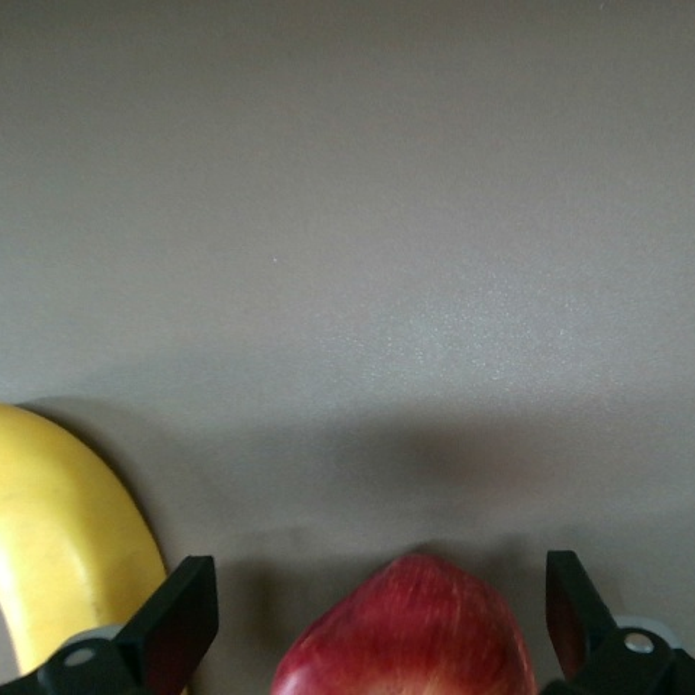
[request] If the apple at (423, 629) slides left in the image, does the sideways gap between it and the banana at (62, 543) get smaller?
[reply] yes
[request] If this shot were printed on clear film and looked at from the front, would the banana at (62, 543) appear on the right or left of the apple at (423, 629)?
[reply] left
